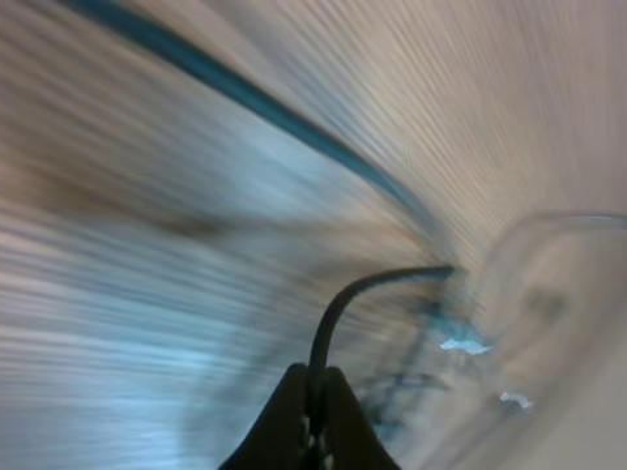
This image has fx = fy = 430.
Query: Is the separation between the point at column 148, row 187 and the camera under 20 centimeters?
Result: yes
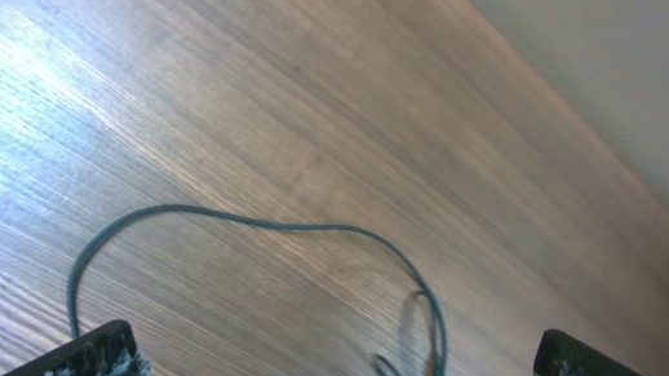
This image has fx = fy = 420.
Query: Is the separation between the point at column 129, row 261 and the camera under 20 centimeters?
Result: no
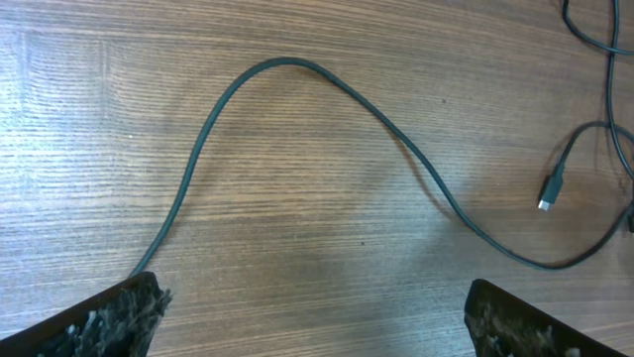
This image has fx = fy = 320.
Query: Is the separation between the point at column 154, row 137 and the camera under 7 centimeters?
Result: no
